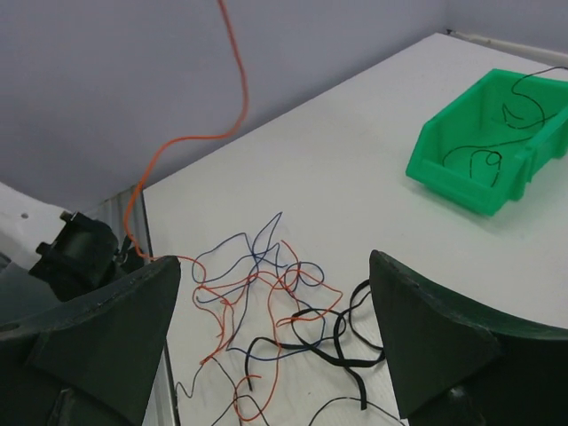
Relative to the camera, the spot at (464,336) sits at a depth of 7.0 centimeters.
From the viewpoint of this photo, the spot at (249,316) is 41.6 centimeters away.
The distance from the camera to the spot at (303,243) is 46.5 centimeters.
